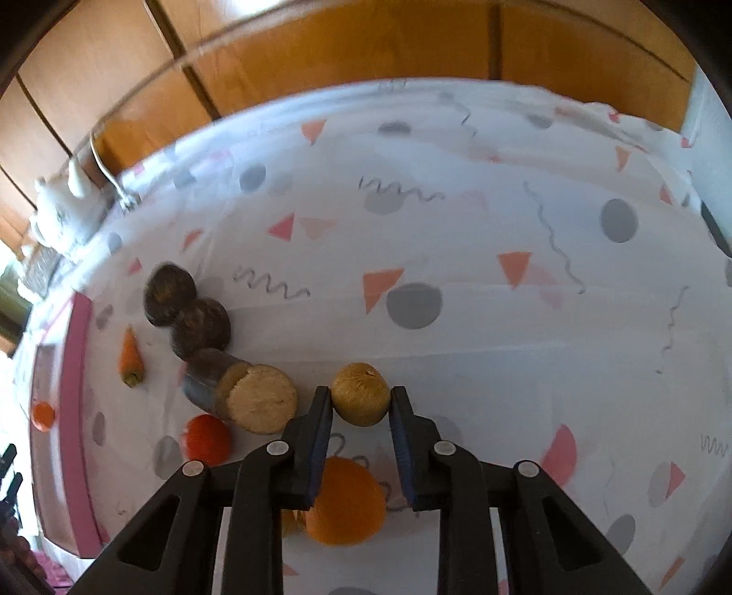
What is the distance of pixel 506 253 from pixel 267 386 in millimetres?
158

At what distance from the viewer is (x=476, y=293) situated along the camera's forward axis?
0.495ft

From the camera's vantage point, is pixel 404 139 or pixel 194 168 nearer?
pixel 404 139

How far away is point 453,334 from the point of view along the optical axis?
144mm

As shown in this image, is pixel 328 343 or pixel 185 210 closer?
pixel 328 343

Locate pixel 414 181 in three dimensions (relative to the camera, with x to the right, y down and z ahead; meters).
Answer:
(0.042, -0.107, 0.198)

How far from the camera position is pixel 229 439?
13.2 centimetres

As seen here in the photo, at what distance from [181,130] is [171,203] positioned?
0.191m

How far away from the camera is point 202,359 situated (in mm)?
132

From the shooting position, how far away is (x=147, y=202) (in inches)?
9.73

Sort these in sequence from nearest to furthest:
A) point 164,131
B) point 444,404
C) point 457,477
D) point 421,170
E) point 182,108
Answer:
point 457,477 < point 444,404 < point 421,170 < point 182,108 < point 164,131

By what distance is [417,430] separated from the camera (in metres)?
0.086

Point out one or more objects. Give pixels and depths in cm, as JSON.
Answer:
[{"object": "cut brown tuber", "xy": [249, 393], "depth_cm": 12.0}, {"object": "tan round fruit", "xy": [361, 399], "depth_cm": 10.6}, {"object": "small carrot", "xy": [130, 357], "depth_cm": 16.3}, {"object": "tomato", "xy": [207, 438], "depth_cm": 12.3}]

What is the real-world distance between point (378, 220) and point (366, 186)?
0.040 meters

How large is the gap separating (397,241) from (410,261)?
1.8 cm

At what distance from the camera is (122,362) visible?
0.524 feet

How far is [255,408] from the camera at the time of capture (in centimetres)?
11.8

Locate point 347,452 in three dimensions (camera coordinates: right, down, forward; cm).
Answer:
(-0.6, 6.7, 13.0)
